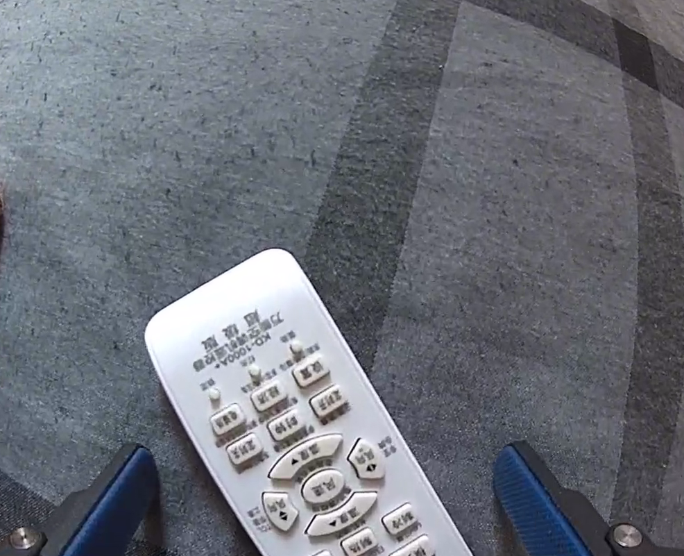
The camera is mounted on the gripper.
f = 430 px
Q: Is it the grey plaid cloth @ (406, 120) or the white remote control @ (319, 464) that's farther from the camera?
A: grey plaid cloth
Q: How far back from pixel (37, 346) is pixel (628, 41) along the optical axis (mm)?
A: 62
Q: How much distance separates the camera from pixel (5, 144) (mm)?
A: 136
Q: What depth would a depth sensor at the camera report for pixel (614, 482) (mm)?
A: 107
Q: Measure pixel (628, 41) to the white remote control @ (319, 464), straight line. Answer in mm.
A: 261
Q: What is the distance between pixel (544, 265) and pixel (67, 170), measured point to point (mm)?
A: 172
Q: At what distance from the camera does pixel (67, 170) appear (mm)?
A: 133
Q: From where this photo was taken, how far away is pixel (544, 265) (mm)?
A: 129
